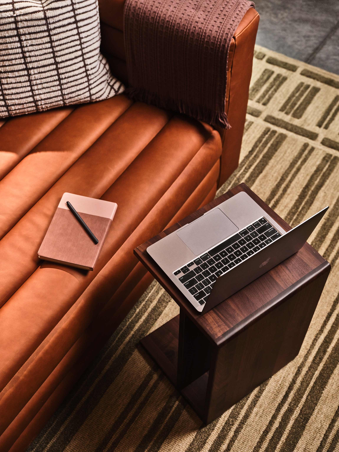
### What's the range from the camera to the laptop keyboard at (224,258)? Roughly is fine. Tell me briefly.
From the viewpoint of this photo, the laptop keyboard at (224,258) is 5 ft away.

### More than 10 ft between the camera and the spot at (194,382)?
No

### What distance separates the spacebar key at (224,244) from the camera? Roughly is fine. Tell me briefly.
The camera sees the spacebar key at (224,244) at a depth of 5 ft.

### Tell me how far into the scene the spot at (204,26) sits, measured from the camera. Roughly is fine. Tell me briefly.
The spot at (204,26) sits 6 ft from the camera.

